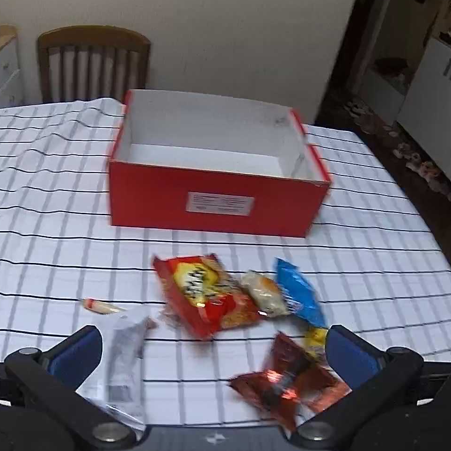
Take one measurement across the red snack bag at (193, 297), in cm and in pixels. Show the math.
Physical size ~ 7.2 cm
Opposite edges: (175, 311), (227, 272)
Size in the image = sqrt((227 - 175)**2 + (311 - 272)**2) = 65 px
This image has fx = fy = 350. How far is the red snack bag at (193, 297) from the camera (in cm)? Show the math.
Distance = focal length * physical size / size in the image = 350 * 7.2 / 65 = 38.8 cm
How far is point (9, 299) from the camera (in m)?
0.36
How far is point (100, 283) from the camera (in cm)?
40.3
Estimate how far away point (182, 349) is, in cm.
36.6
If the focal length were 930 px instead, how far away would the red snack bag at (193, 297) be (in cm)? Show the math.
Distance = focal length * physical size / size in the image = 930 * 7.2 / 65 = 103.0 cm
